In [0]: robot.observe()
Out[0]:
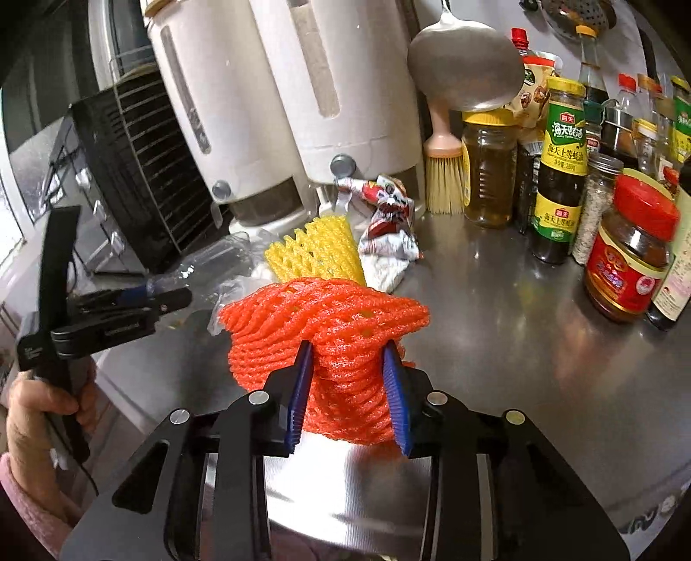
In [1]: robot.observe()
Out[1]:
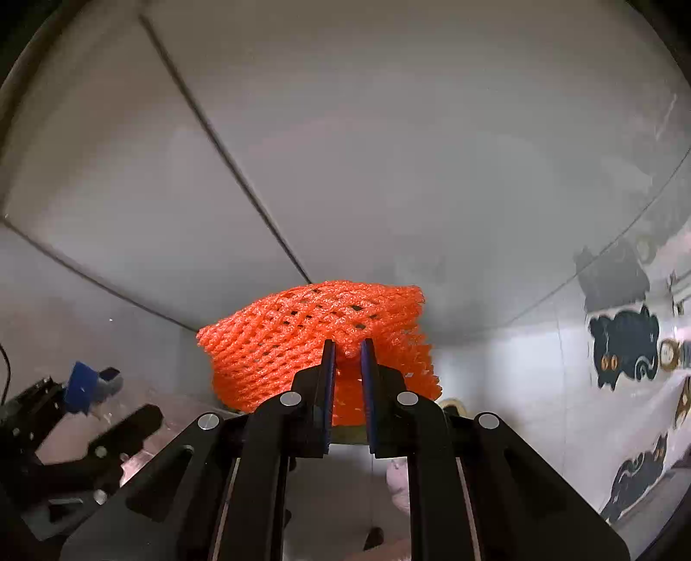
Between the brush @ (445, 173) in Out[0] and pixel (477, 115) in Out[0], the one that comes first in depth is pixel (477, 115) in Out[0].
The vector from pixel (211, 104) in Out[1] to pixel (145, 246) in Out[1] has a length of 0.190 meters.
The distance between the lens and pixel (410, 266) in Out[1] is 0.259 meters.
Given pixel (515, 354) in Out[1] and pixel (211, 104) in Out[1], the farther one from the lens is pixel (515, 354) in Out[1].
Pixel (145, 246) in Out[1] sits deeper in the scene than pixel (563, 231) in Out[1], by 0.033 meters.
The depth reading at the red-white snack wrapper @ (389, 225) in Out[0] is 0.242 meters.
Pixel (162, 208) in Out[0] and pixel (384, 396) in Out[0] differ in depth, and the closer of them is pixel (384, 396) in Out[0].
